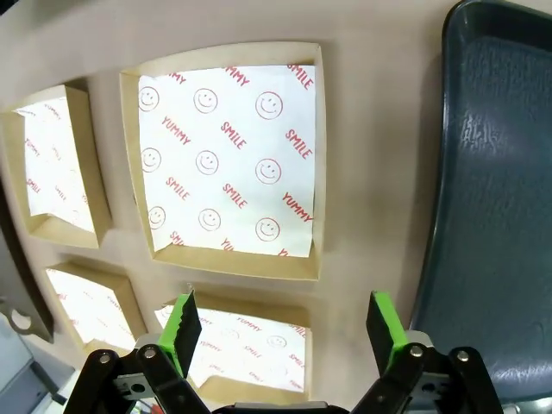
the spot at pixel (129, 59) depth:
19.3 cm
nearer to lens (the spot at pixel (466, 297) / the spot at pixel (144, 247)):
the spot at pixel (466, 297)
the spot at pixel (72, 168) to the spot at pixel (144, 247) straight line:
10.3 cm
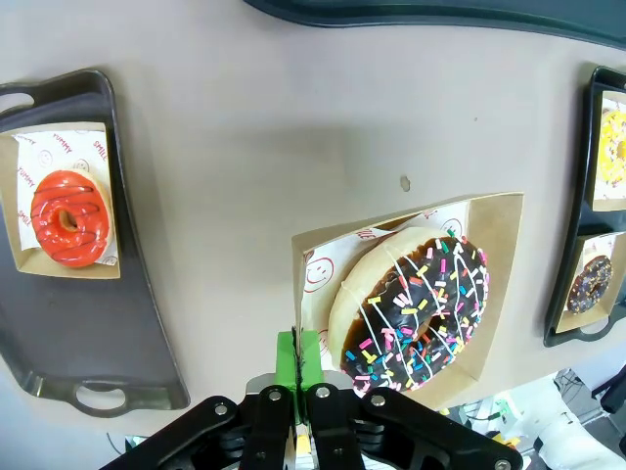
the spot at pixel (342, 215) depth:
34.0 cm
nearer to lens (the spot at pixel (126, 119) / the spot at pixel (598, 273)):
the spot at pixel (126, 119)
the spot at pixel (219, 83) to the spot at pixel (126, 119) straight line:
9.2 cm
